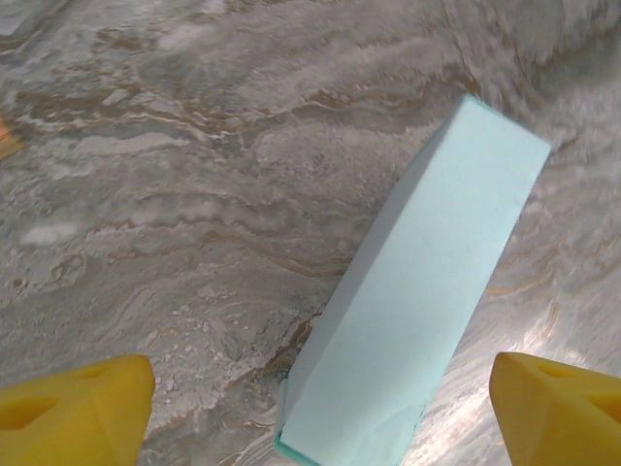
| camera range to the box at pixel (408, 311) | 14 cm |
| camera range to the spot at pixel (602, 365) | 24 cm |
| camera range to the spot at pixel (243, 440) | 22 cm |
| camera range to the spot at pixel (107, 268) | 23 cm |
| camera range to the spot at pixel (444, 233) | 14 cm |
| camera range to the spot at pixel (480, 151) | 15 cm |
